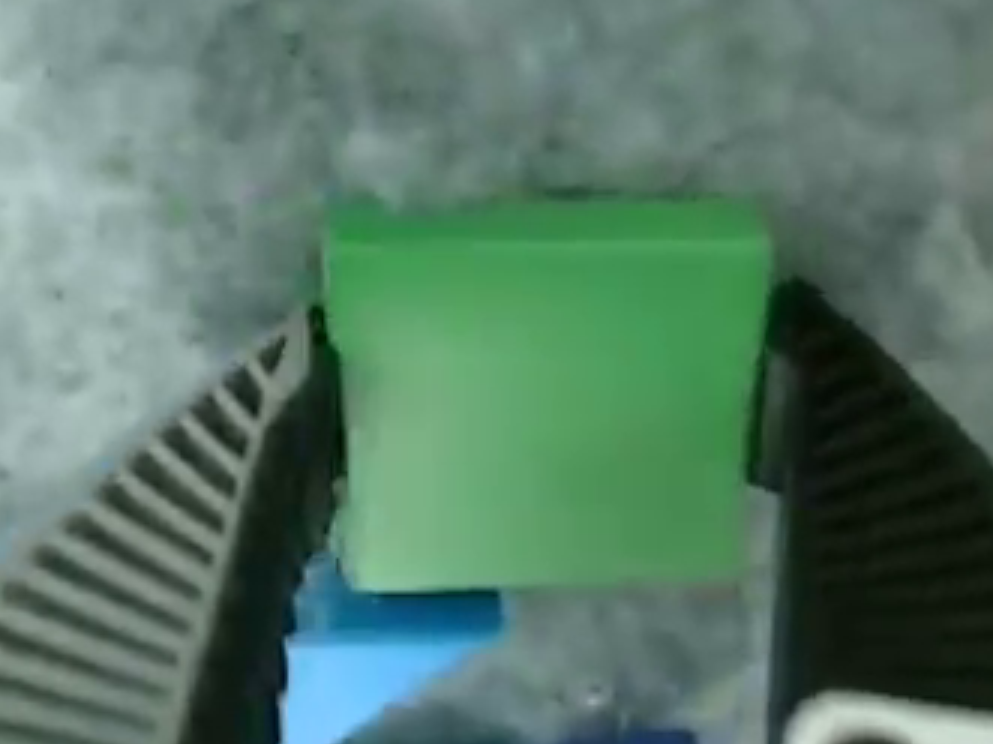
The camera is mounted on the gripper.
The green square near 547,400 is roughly 3.5 centimeters across.
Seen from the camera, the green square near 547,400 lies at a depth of 11.8 centimeters.
